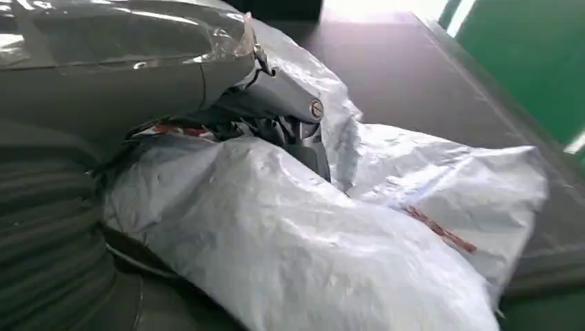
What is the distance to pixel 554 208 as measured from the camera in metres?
0.227

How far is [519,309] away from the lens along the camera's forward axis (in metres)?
0.172

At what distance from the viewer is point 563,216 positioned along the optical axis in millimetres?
223

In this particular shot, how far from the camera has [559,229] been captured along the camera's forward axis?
0.215m

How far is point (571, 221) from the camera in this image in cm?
22.2

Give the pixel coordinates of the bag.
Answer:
(310, 255)

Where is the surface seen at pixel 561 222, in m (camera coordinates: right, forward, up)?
(0.199, 0.220, -0.041)

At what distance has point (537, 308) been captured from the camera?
0.175 meters

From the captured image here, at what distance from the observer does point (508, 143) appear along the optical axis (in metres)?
0.270

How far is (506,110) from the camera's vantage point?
30.3cm
